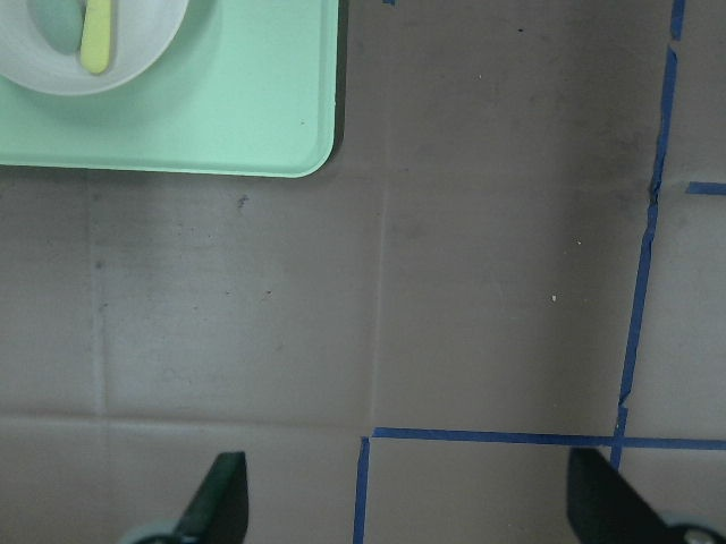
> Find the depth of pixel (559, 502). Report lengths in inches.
19.8 in
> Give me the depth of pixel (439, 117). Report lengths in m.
0.438 m
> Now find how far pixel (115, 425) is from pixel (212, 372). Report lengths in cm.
10.7 cm
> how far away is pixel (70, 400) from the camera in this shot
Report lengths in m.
0.482 m
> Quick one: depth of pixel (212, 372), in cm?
47.8 cm
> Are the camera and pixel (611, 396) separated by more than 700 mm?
no
